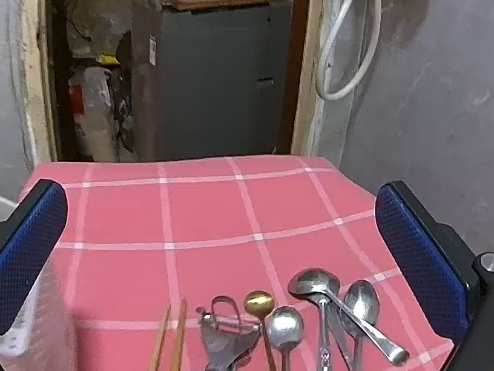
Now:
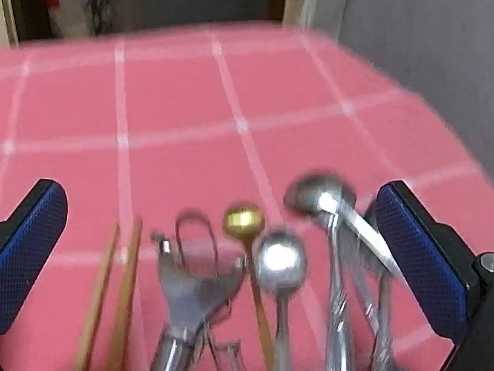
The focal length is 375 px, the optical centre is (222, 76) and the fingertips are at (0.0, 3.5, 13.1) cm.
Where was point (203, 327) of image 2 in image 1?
[232, 366]
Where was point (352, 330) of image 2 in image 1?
[334, 370]
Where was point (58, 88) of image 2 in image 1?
[114, 202]
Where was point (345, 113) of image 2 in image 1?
[338, 226]
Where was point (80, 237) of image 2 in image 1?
[137, 312]
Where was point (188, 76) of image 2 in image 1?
[217, 197]
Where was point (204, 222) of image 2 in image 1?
[230, 301]
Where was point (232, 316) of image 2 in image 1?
[251, 361]
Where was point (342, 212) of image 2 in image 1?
[329, 294]
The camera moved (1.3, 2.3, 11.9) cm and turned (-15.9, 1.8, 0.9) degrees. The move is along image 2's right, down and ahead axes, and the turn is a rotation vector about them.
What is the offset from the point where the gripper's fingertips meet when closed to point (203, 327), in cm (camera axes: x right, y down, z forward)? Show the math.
Same point in image 1: (232, 366)
Lens distortion: too large to triangulate
Estimated depth ≈ 17.0 cm
Right of the camera ≈ -1.1 cm
Down from the camera ≈ 13.6 cm
From the fingertips = (right, down, depth) − fingertips = (-1.1, 13.6, 17.0) − (0.0, 3.5, 13.1) = (-1.1, 10.1, 3.9) cm
Is that point where the fingertips would close? no
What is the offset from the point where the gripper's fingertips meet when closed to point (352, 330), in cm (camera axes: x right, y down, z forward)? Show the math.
Same point in image 1: (334, 370)
Lens distortion: too large to triangulate
Estimated depth ≈ 17.3 cm
Right of the camera ≈ 7.6 cm
Down from the camera ≈ 14.8 cm
From the fingertips = (right, down, depth) − fingertips = (7.6, 14.8, 17.3) − (0.0, 3.5, 13.1) = (7.6, 11.3, 4.2) cm
Is that point where the fingertips would close? no
